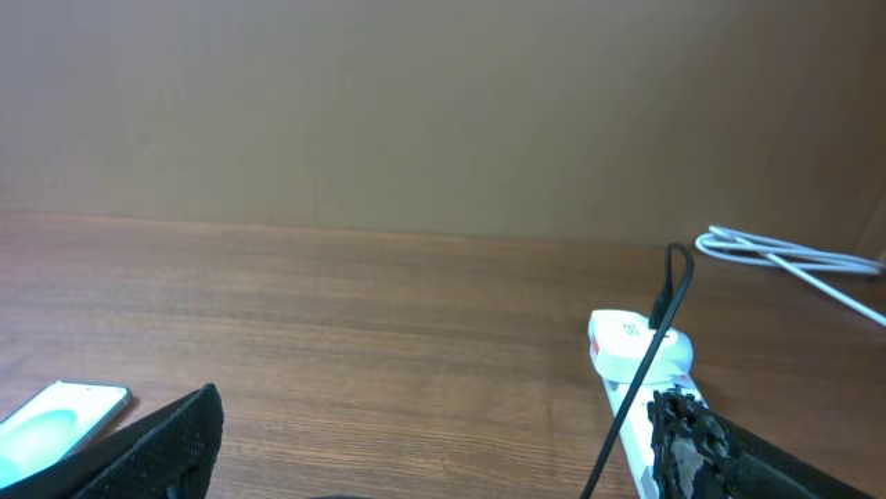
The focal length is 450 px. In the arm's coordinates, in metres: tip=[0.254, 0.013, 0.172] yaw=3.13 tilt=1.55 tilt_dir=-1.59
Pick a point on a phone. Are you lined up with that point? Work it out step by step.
Phone: at (72, 409)
Where the gripper would land, going straight down: below the picture
Offset right in the picture: about -0.260 m
Offset up in the picture: about 0.170 m
Picture right, in the arm's axes = (cos(yaw), sin(yaw)) = (cos(3.13), sin(3.13)) = (-1.000, 0.012)
Picture up, in the arm's axes = (-sin(yaw), cos(yaw)) = (-0.012, -1.000)
Move = offset right * picture right + offset up * picture up = -0.260 * (-1.000, 0.012) + 0.170 * (-0.012, -1.000) = (0.258, -0.173) m
Target = tip + move = (0.254, 0.013) + (0.258, -0.173) = (0.512, -0.160) m
Distance to move = sqrt(0.258^2 + (-0.173)^2) = 0.311 m
Lined up (within 0.02 m)? 0.311 >= 0.02, so no
